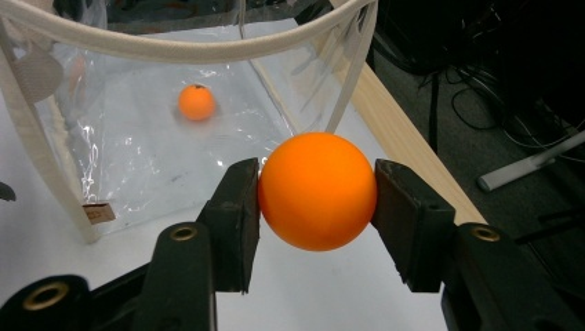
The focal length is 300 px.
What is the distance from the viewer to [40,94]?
0.156 metres

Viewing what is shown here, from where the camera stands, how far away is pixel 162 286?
0.171ft

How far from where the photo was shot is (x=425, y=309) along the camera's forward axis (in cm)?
30.9

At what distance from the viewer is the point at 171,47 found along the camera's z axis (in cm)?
12.1

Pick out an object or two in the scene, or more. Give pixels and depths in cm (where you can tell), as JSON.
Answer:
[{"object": "clear plastic bag", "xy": [152, 117]}, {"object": "orange ball", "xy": [316, 192], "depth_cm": 8.2}]

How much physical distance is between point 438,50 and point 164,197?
5.120 ft

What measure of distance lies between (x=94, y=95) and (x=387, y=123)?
38.7 centimetres

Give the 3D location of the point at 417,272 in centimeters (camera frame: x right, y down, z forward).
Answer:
(3.1, 2.6, 7.3)

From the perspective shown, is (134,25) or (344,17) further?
(134,25)

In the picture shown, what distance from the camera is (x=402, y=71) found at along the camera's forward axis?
1.524 meters

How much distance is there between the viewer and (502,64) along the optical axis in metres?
1.590

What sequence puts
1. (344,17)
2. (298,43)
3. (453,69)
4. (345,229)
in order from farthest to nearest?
1. (453,69)
2. (344,17)
3. (298,43)
4. (345,229)

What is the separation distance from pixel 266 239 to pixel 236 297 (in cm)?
6.2

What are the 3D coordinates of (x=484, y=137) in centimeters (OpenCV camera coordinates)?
(92.0, -13.3, 142.0)

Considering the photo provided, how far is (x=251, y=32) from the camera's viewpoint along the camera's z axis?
0.449m

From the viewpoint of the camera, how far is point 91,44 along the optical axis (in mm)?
115

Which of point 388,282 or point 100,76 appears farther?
point 100,76

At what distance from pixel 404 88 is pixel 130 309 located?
5.149ft
